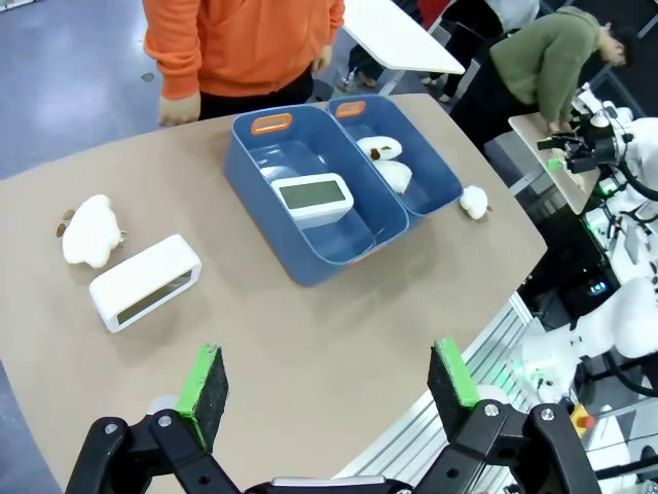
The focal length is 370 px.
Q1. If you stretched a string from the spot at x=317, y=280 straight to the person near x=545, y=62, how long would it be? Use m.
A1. 1.292 metres

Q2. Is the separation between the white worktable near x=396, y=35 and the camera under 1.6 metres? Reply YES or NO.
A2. YES

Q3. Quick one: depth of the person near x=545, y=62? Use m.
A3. 1.128 metres

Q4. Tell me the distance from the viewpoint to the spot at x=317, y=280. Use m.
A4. 0.525 metres

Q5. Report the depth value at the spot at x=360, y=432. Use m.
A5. 0.484 metres

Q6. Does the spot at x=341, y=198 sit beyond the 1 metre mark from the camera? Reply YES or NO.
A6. NO

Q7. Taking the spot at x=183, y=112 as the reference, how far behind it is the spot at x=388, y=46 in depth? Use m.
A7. 0.533 metres

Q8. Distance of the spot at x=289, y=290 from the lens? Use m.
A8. 0.542 metres

